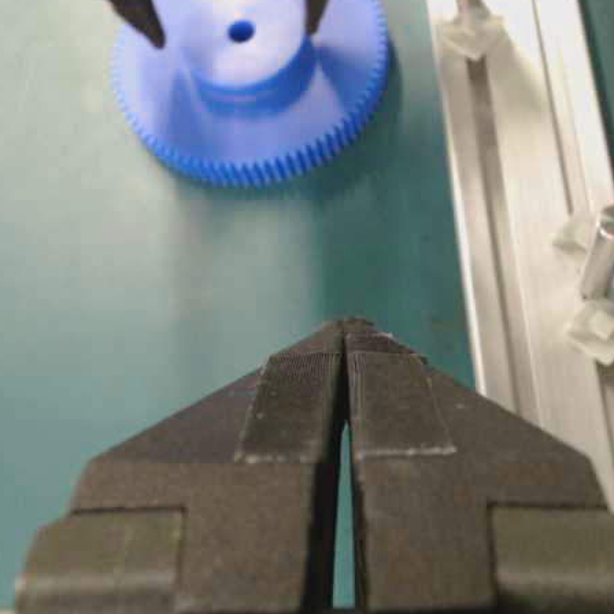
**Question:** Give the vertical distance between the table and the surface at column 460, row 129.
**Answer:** It's 1.6 cm up.

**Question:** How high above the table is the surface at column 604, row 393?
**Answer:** Its height is 1.5 cm.

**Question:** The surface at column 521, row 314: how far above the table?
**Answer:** Its height is 1.6 cm.

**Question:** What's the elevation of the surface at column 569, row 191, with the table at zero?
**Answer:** It's 1.7 cm up.

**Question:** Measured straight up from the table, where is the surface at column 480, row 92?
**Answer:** It's 1.6 cm up.

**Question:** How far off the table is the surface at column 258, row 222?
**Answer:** It's 0.0 cm up.

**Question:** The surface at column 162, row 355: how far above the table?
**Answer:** It's 0.0 cm up.

